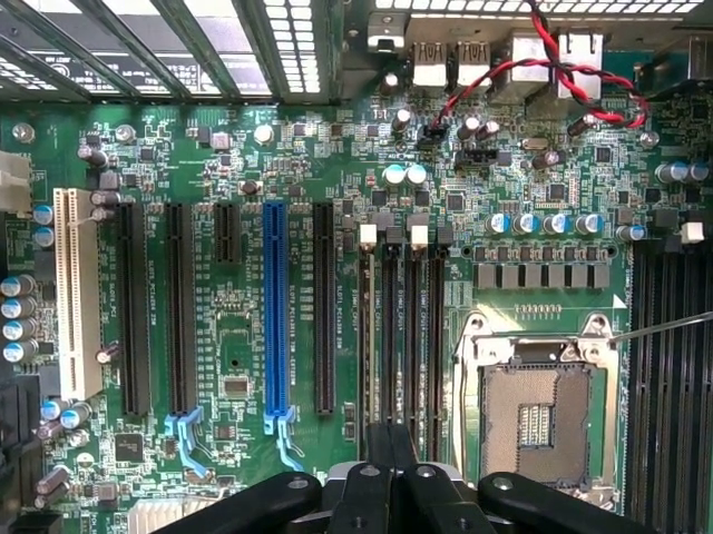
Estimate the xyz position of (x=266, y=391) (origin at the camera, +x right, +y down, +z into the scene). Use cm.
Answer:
(-3.8, 5.1, 18.8)

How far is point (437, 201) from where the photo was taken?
0.194 metres

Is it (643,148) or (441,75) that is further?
(643,148)

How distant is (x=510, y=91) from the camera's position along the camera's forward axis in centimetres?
17.7

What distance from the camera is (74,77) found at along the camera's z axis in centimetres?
18.6

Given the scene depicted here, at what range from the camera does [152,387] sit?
0.630 feet

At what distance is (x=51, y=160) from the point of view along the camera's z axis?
185 mm

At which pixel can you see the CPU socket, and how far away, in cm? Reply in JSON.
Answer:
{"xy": [541, 419], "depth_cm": 20.0}

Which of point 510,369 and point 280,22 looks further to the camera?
point 510,369

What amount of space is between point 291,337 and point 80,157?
0.114 m

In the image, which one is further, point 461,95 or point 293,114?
point 293,114

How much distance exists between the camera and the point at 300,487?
100mm

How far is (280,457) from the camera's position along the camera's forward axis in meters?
0.198

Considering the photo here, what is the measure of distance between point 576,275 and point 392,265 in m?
0.082

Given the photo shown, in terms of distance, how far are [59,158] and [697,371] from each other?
302mm

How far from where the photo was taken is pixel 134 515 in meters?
0.191

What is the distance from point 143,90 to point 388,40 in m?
0.100

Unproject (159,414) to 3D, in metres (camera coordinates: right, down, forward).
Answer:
(-0.087, 0.063, 0.194)
